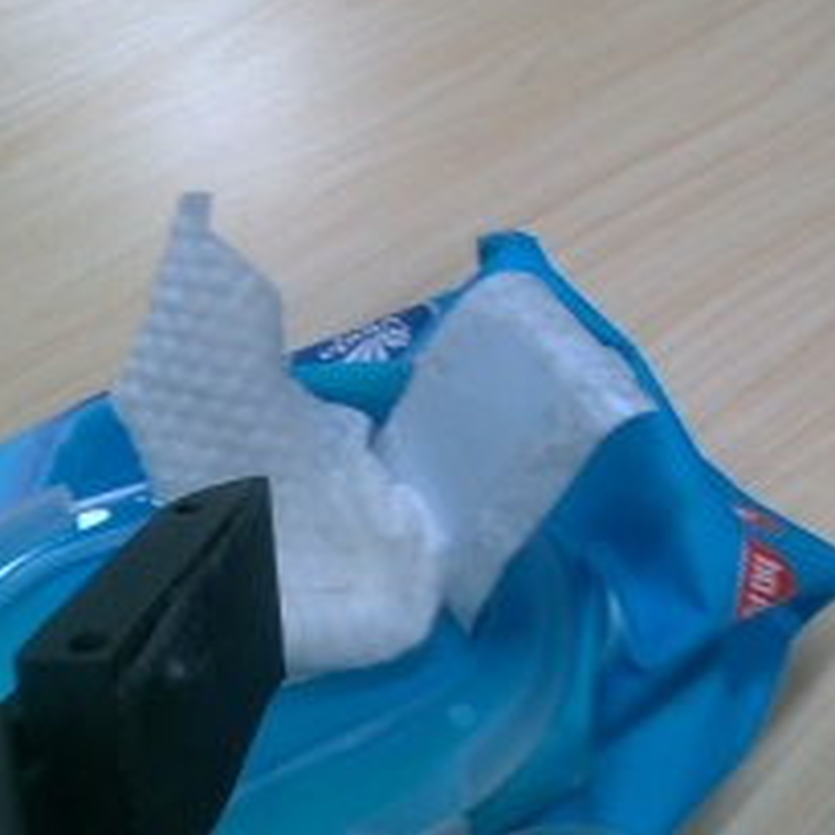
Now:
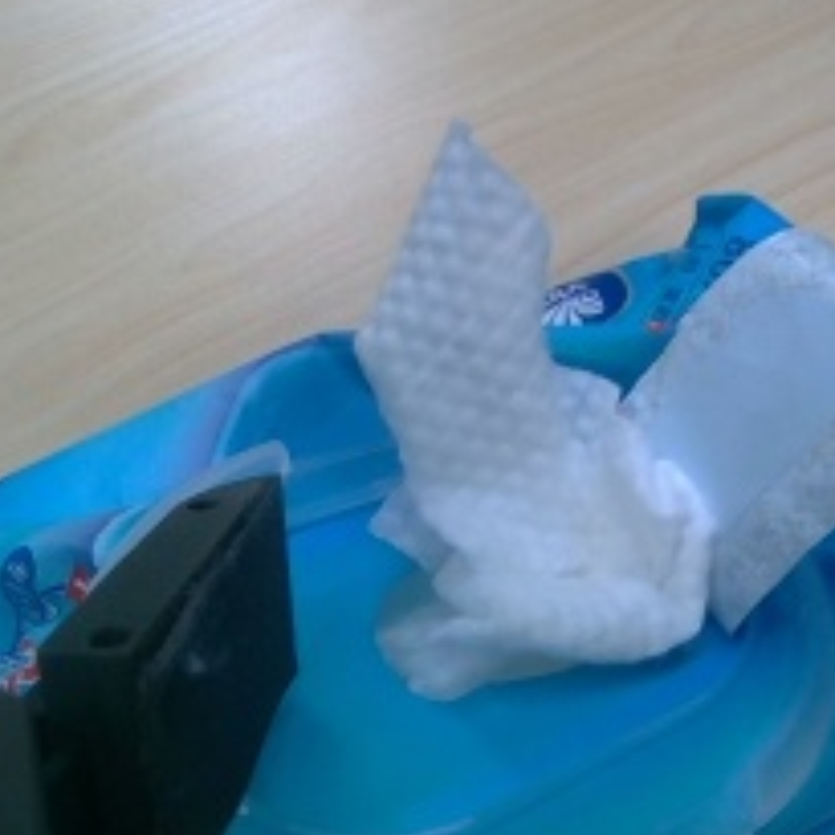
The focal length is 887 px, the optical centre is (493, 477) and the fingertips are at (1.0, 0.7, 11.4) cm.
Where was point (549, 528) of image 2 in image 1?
[303, 550]
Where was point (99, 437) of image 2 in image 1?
out of view
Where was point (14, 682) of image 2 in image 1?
out of view
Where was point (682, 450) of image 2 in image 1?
[421, 474]
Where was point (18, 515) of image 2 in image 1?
out of view
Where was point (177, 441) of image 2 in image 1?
out of view
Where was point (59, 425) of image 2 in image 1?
out of view
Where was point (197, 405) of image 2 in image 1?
[16, 452]
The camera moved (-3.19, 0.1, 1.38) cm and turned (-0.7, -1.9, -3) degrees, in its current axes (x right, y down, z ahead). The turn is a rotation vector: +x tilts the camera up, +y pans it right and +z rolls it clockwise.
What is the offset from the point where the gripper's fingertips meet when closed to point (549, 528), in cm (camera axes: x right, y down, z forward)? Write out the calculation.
Same point in image 1: (303, 550)
Lens distortion: small
Without the rotation = (303, 550) rotated by (0.7, 1.9, 3) degrees = (330, 529)
Disparity in x = 330 - 549 = -219 px
Pixels from centre = 330 - 493 = -163 px
Depth = (focal length × move right - pixels from centre × move ahead) / disparity = (887 × (-3.19) - (-163) × 1.38) / (-219) = (-2829.53 - (-224.94)) / (-219) = -2604.59 / (-219) = 11.9 cm
Right of the camera = (x - centre x) × depth / focal length = (549 - 493) × 11.9 / 887 = 0.8 cm
Down from the camera = (y - centre y) × depth / focal length = (528 - 477) × 11.9 / 887 = 0.7 cm
From the fingertips = (right, down, depth) - fingertips = (0.8, 0.7, 11.9) - (1.0, 0.7, 11.4) = (-0.2, 0.0, 0.5) cm
If I closed now, would that point be between the fingertips? maybe
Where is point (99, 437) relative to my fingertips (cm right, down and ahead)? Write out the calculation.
Same point in image 1: out of view, so can't triangulate
Depth by eye ≈ 15.2 cm
Right of the camera = (x - centre x) × depth / focal length = (99 - 493) × 15.2 / 887 = -6.8 cm
Down from the camera = (y - centre y) × depth / focal length = (437 - 477) × 15.2 / 887 = -0.7 cm
From the fingertips = (right, down, depth) - fingertips = (-6.8, -0.7, 15.2) - (1.0, 0.7, 11.4) = (-7.8, -1.4, 3.8) cm
If I closed now, would that point be between the fingertips? no
